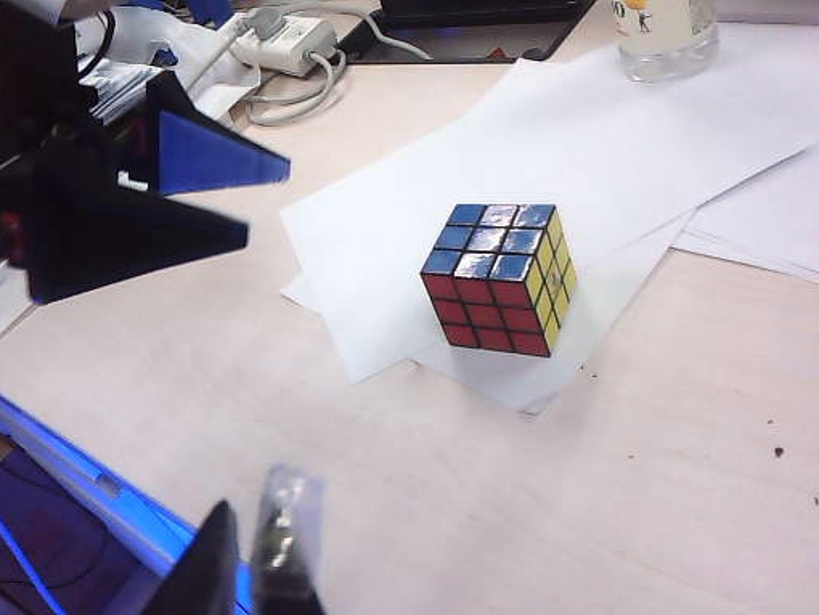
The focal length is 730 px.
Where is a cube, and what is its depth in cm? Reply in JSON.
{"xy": [500, 276], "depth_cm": 35.8}
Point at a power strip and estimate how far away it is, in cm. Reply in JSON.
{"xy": [302, 36], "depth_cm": 74.8}
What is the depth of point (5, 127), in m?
0.301
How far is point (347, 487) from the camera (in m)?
0.369
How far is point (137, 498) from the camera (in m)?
0.449
